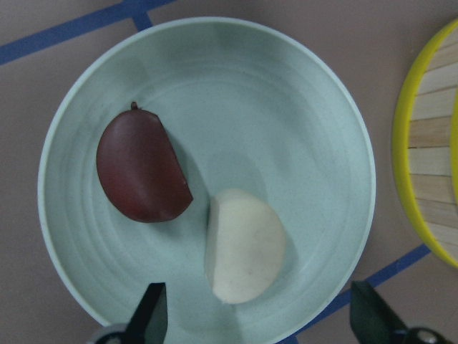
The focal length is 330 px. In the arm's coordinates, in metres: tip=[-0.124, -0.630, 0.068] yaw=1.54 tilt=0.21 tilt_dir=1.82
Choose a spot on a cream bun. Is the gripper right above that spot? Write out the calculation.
Cream bun: pixel (244, 247)
Going straight down, the gripper lands at: (244, 275)
Offset right in the picture ~ 0.001 m
Offset up in the picture ~ 0.015 m
Picture right, in the arm's axes = (cos(yaw), sin(yaw)) = (cos(1.54), sin(1.54)) = (0.031, 1.000)
Picture up, in the arm's axes = (-sin(yaw), cos(yaw)) = (-1.000, 0.031)
Move = offset right * picture right + offset up * picture up = 0.001 * (0.031, 1.000) + 0.015 * (-1.000, 0.031) = (-0.015, 0.001) m
Target = tip + move = (-0.124, -0.630) + (-0.015, 0.001) = (-0.139, -0.629) m
Length of the move = sqrt((-0.015)**2 + 0.001**2) = 0.015 m
Lined up (within 0.02 m)? 0.015 < 0.02, so yes
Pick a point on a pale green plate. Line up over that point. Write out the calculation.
Pale green plate: pixel (286, 108)
Going straight down, the gripper lands at: (244, 275)
Offset right in the picture ~ 0.038 m
Offset up in the picture ~ 0.096 m
Picture right, in the arm's axes = (cos(yaw), sin(yaw)) = (cos(1.54), sin(1.54)) = (0.031, 1.000)
Picture up, in the arm's axes = (-sin(yaw), cos(yaw)) = (-1.000, 0.031)
Move = offset right * picture right + offset up * picture up = 0.038 * (0.031, 1.000) + 0.096 * (-1.000, 0.031) = (-0.095, 0.041) m
Target = tip + move = (-0.124, -0.630) + (-0.095, 0.041) = (-0.219, -0.589) m
Length of the move = sqrt((-0.095)**2 + 0.041**2) = 0.103 m
Lined up before moving (within 0.02 m)? 0.103 >= 0.02, so no
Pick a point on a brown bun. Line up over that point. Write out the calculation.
Brown bun: pixel (139, 172)
Going straight down, the gripper lands at: (244, 275)
Offset right in the picture ~ -0.054 m
Offset up in the picture ~ 0.058 m
Picture right, in the arm's axes = (cos(yaw), sin(yaw)) = (cos(1.54), sin(1.54)) = (0.031, 1.000)
Picture up, in the arm's axes = (-sin(yaw), cos(yaw)) = (-1.000, 0.031)
Move = offset right * picture right + offset up * picture up = -0.054 * (0.031, 1.000) + 0.058 * (-1.000, 0.031) = (-0.060, -0.052) m
Target = tip + move = (-0.124, -0.630) + (-0.060, -0.052) = (-0.184, -0.682) m
Length of the move = sqrt((-0.060)**2 + (-0.052)**2) = 0.079 m
Lined up before moving (within 0.02 m)? 0.079 >= 0.02, so no
